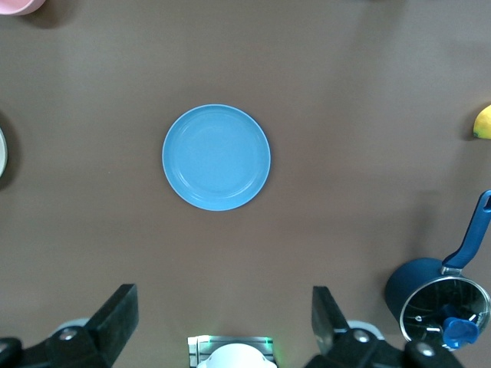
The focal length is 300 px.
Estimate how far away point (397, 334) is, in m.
0.682
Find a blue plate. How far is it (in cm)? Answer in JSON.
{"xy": [215, 151], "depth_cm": 56.5}
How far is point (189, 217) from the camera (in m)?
0.604
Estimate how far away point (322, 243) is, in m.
0.621
